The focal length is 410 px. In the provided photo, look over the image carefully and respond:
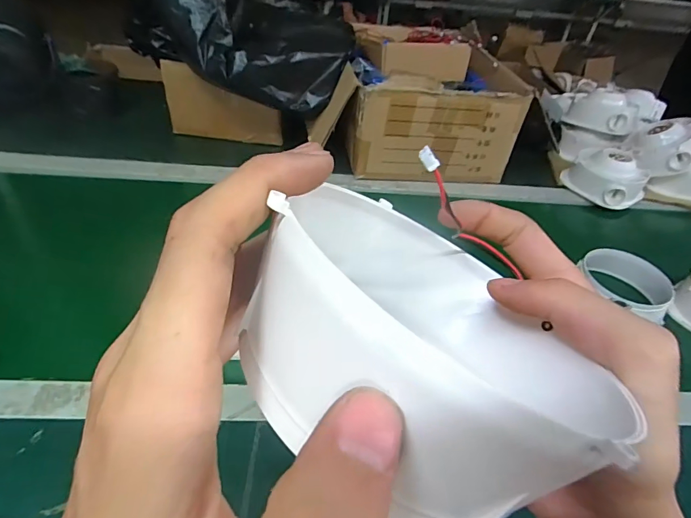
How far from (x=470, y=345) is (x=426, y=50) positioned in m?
0.707

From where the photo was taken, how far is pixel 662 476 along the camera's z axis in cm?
13.4

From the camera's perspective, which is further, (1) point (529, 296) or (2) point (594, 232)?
(2) point (594, 232)

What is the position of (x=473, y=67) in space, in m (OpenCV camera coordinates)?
(0.257, -0.385, 0.827)

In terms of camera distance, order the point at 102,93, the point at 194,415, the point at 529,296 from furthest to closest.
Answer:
the point at 102,93 > the point at 529,296 > the point at 194,415

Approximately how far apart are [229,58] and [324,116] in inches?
6.89

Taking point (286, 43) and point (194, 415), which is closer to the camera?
point (194, 415)

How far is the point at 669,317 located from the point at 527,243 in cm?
51.9

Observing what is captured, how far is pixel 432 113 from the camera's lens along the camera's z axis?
67.5cm

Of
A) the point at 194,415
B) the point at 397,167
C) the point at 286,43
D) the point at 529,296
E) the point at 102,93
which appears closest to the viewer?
the point at 194,415

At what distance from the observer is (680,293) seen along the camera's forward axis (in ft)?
1.918

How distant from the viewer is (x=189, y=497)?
8.7 cm

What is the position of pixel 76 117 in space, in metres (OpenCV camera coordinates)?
(-0.537, -0.284, 0.822)

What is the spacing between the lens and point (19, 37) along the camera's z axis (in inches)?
29.57

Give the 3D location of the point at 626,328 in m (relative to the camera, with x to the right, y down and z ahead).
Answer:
(0.095, 0.024, 0.139)

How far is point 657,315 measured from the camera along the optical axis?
547 mm

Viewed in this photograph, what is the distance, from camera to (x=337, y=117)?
68.3 centimetres

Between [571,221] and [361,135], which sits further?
[571,221]

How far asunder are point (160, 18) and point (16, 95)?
0.343 meters

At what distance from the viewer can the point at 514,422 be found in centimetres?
8.0

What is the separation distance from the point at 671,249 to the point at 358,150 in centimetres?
72.1

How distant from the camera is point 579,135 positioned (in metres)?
0.860

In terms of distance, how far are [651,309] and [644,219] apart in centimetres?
35.1
